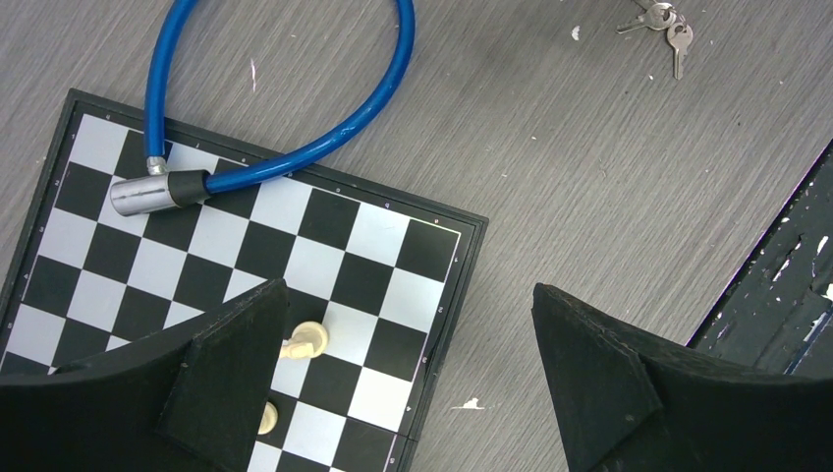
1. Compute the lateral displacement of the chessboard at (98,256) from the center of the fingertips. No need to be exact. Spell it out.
two hundred twenty-four millimetres left
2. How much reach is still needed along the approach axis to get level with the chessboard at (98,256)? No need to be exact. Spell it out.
one hundred two millimetres
